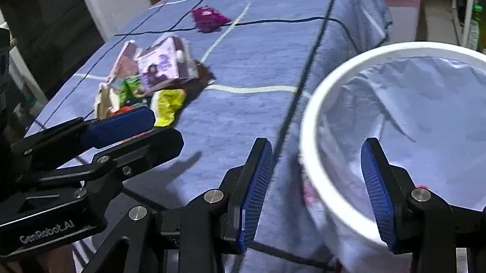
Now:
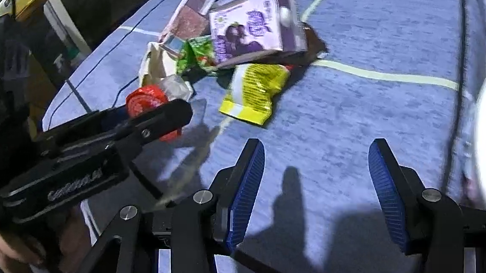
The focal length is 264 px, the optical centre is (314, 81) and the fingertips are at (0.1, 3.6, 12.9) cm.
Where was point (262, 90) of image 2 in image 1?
[168, 105]
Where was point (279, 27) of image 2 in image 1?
[176, 63]
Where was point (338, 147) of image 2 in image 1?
[213, 136]
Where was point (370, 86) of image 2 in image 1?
[238, 98]
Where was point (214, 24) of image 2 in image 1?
[140, 65]
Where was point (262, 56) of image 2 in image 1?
[167, 83]
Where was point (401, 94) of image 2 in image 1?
[256, 100]
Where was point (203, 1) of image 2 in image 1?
[134, 51]
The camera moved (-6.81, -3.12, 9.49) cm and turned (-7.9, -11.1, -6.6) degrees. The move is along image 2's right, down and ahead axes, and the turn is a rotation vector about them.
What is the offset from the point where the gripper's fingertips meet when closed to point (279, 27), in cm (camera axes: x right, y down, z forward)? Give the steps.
Match in image 1: (176, 63)
Lens distortion: too large to triangulate
Depth by eye ≈ 17.8 cm
Right of the camera = (x - centre x) × depth / focal length = (279 - 314) × 17.8 / 264 = -2.4 cm
Down from the camera = (y - centre y) × depth / focal length = (27 - 81) × 17.8 / 264 = -3.6 cm
Offset = (right, down, depth) - fingertips = (-2.4, -3.6, 17.8) - (0.1, 3.6, 12.9) = (-2.5, -7.2, 4.9) cm
Between the fingers? no
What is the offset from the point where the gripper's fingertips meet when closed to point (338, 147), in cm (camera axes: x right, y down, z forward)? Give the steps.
Match in image 1: (213, 136)
Lens distortion: too large to triangulate
Depth by eye ≈ 16.1 cm
Right of the camera ≈ 1.5 cm
Down from the camera ≈ 4.2 cm
Offset = (right, down, depth) - fingertips = (1.5, 4.2, 16.1) - (0.1, 3.6, 12.9) = (1.4, 0.6, 3.2) cm
Between the fingers? no
